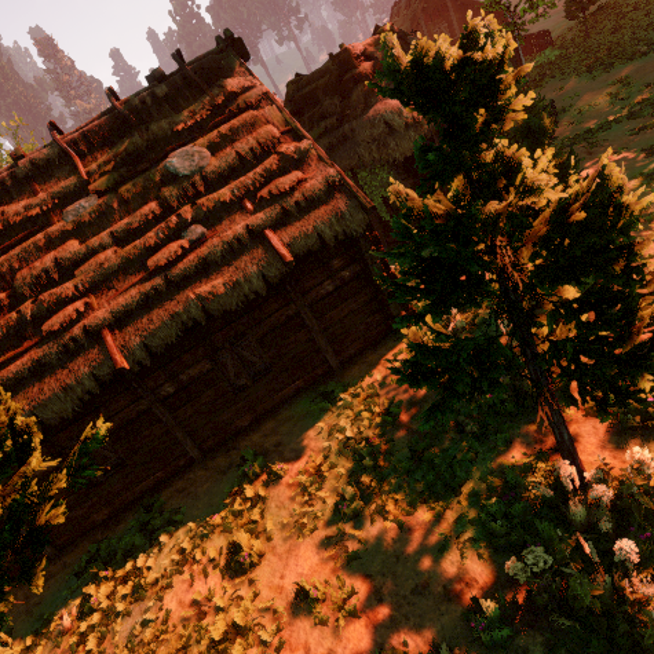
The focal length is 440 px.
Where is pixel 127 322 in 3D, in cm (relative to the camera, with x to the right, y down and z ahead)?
(-422, -10, 893)

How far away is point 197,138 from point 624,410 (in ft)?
33.5

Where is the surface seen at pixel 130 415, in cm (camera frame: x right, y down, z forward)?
(-445, 197, 962)

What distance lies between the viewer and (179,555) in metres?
8.37

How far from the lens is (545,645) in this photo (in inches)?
209

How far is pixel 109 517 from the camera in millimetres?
10239

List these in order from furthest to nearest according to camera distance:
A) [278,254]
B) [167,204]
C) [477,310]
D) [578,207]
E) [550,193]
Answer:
[477,310] > [167,204] > [278,254] > [578,207] > [550,193]

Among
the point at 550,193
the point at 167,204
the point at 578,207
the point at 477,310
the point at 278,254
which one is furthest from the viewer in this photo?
the point at 477,310

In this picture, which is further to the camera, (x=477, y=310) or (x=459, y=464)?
(x=477, y=310)

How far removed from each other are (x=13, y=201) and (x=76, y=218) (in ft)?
6.72

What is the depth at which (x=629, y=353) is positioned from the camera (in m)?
4.97

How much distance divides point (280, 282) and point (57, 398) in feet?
17.1

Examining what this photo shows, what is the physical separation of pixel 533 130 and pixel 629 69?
48.6 ft

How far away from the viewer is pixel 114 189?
1007cm

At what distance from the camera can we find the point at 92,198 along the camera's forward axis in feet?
32.1

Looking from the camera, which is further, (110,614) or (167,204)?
(167,204)

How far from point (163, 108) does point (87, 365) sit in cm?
677

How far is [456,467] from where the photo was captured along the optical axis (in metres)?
7.69

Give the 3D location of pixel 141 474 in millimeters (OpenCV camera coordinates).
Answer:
(-4428, 3475, 10186)

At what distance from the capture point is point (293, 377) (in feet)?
35.5

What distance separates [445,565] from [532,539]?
4.03ft

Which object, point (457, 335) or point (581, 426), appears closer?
point (581, 426)

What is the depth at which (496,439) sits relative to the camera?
7825 mm
